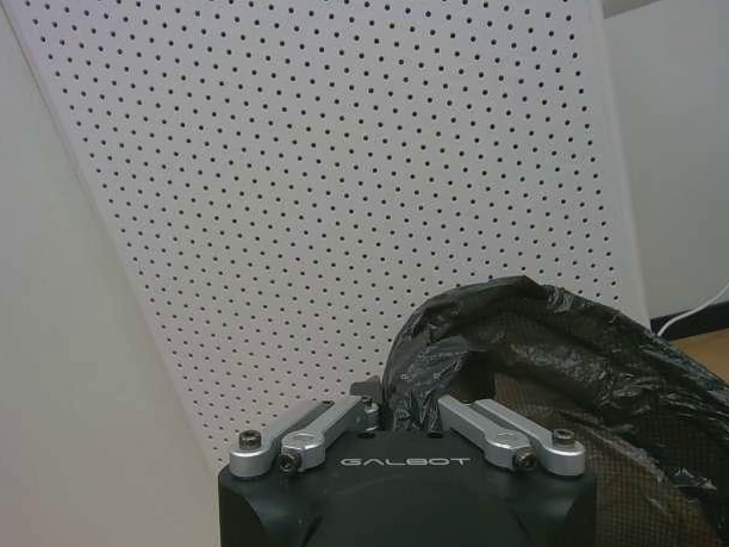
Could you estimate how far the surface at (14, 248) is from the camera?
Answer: Approximately 513 millimetres.
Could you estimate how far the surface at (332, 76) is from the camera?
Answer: Approximately 456 millimetres.
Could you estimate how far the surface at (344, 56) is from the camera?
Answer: Approximately 452 millimetres.
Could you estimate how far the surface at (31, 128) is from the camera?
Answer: Approximately 498 millimetres.
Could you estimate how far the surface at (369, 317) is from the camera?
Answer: Approximately 510 millimetres.
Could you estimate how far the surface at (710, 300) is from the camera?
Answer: Approximately 1026 millimetres.
